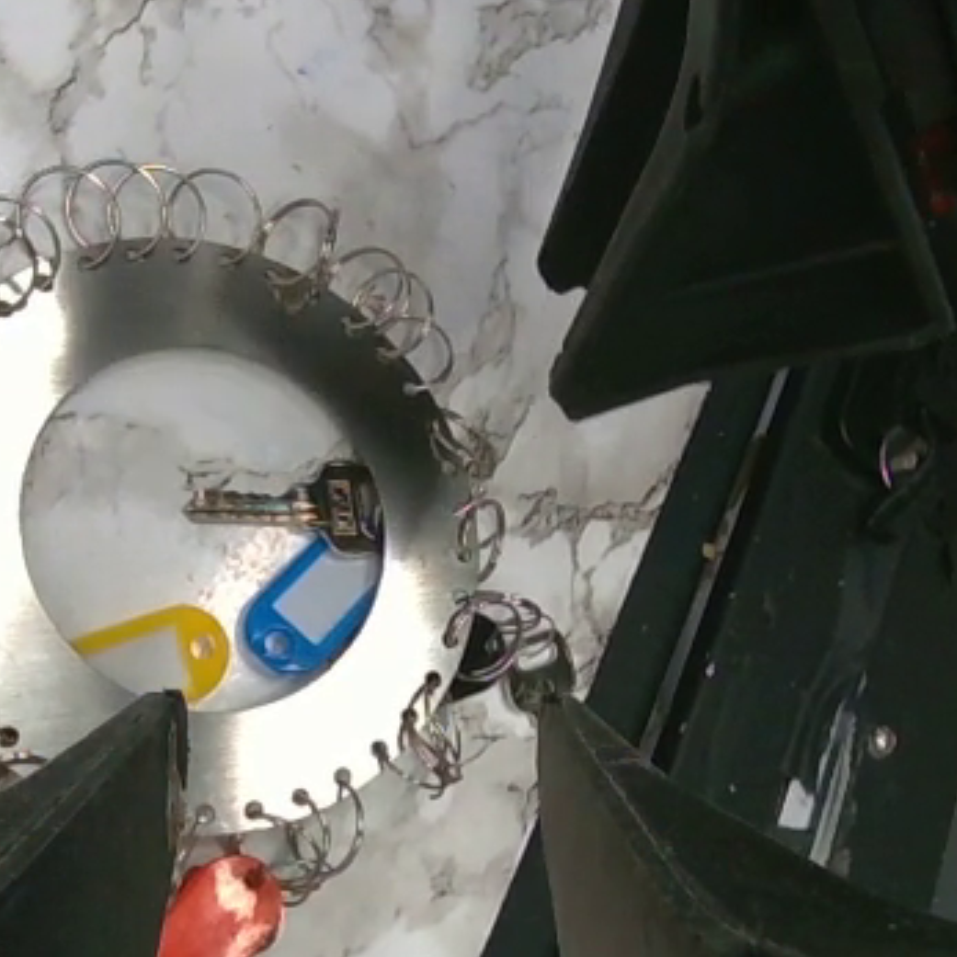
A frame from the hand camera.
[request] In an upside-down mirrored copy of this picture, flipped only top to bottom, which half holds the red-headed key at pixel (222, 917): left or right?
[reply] Left.
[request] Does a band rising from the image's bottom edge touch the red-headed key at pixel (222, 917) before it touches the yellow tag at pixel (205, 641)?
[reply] Yes.
